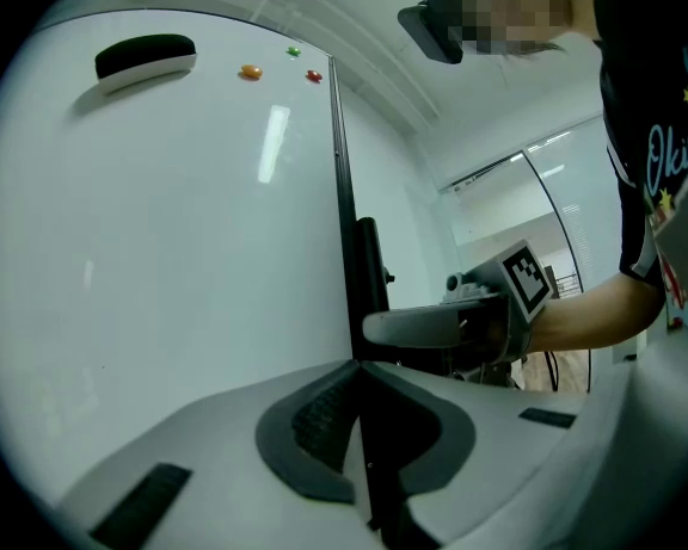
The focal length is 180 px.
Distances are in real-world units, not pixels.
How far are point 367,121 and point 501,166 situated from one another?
4.964ft

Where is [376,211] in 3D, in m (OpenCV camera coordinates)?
(0.191, -0.376, 1.016)

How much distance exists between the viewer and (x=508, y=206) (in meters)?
1.390

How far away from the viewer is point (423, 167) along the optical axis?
74.86 inches

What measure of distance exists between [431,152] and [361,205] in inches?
68.91

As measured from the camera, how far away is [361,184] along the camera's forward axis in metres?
0.994

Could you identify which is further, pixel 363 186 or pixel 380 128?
pixel 380 128

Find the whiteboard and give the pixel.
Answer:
(154, 228)

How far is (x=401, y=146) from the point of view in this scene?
5.894ft

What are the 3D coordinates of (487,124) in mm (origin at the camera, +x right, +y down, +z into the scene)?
(1555, -1677, 1264)

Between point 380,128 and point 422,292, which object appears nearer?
point 422,292

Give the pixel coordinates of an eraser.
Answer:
(147,59)

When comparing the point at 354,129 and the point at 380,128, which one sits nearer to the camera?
the point at 354,129

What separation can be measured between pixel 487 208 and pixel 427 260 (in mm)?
1153

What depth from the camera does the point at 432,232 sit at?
5.060 ft

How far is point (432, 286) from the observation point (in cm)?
124.5

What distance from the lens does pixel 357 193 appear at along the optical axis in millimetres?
937

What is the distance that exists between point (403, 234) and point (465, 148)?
59.86 inches

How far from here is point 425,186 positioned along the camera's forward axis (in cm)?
181.7
